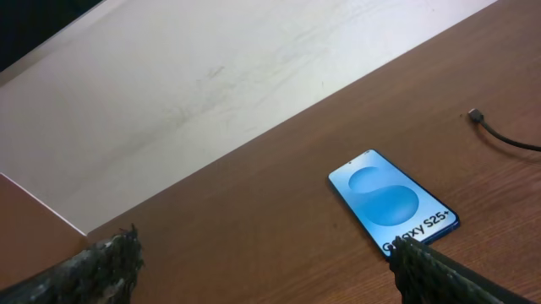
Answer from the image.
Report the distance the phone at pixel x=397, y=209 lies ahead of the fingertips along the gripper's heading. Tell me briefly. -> 16 cm.
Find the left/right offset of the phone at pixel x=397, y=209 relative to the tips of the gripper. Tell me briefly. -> 13 cm to the right or so.
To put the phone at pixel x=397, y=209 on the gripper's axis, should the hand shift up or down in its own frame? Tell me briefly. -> Move down.
